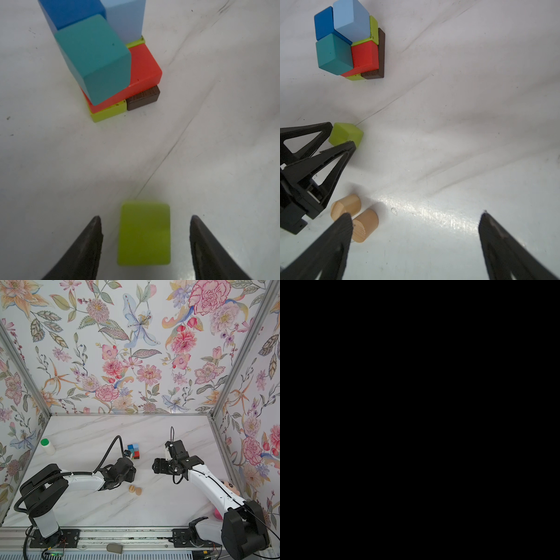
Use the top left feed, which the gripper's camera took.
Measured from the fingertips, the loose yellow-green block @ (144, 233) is 4 millimetres away.
